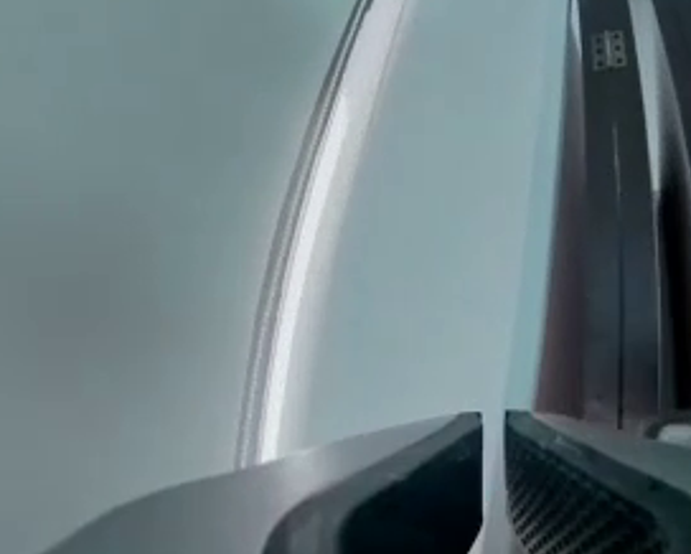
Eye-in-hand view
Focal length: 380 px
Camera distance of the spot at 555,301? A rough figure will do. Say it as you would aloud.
twenty-eight centimetres
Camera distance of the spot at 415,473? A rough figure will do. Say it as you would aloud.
eight centimetres
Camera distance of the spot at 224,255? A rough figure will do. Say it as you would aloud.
thirty-nine centimetres
